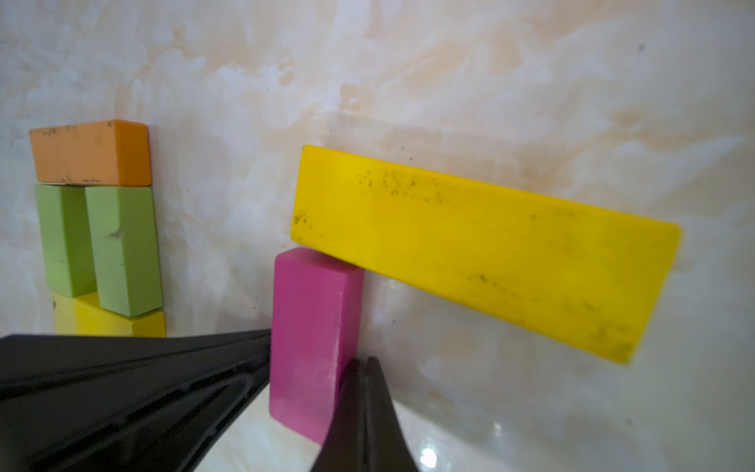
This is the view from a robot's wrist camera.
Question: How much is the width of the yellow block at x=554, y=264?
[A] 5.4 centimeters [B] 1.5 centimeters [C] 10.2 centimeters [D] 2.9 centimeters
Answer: [D]

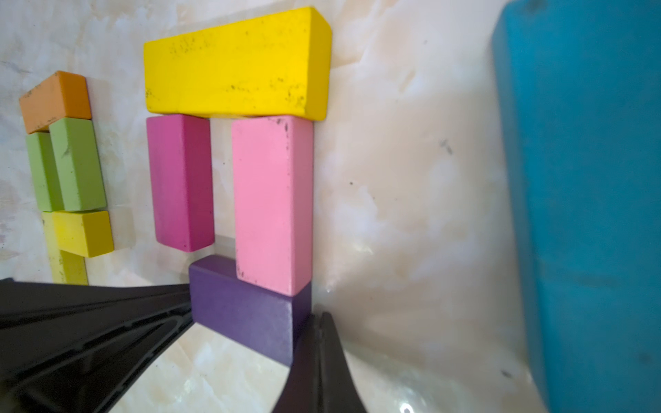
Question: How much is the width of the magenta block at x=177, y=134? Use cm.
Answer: 3.0 centimeters

